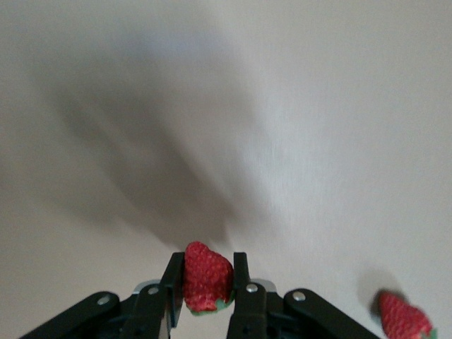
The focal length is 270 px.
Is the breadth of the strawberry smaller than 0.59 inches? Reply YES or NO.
NO
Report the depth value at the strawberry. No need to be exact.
Around 5 inches
